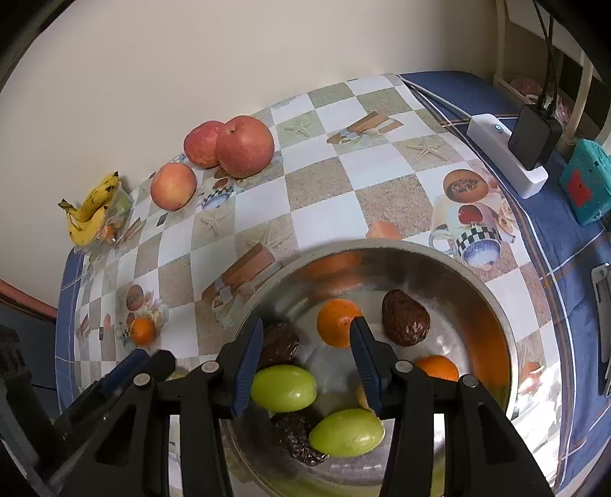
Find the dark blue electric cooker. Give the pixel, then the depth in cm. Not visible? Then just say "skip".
skip
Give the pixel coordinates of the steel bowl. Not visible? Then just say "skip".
(x=492, y=306)
